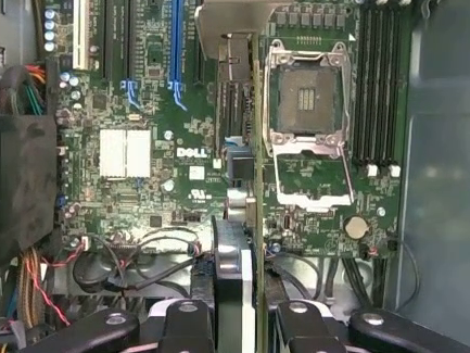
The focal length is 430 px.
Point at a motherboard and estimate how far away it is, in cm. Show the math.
Pixel: (140, 149)
Edges: (59, 78), (405, 86)
Apparent size = √((405 - 59)² + (86 - 78)²) = 346 px
True size ≈ 30.3 cm
Depth = focal length · true size / apparent size = 430 · 30.3 / 346 = 37.7 cm
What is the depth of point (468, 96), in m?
0.29
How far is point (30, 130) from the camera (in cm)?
30.4
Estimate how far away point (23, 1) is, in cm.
34.5
